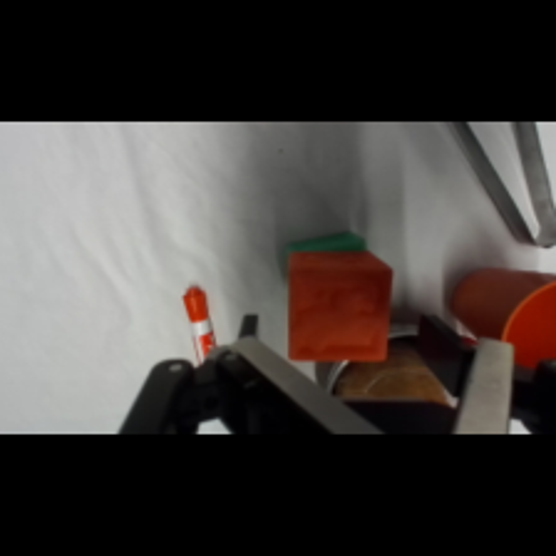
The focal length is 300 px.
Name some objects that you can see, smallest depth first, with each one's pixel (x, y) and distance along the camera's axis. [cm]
1. red cube: [338, 301]; 16.4 cm
2. orange cup: [517, 309]; 18.8 cm
3. green block: [338, 242]; 22.3 cm
4. metal tongs: [480, 155]; 23.3 cm
5. red marker: [194, 301]; 26.0 cm

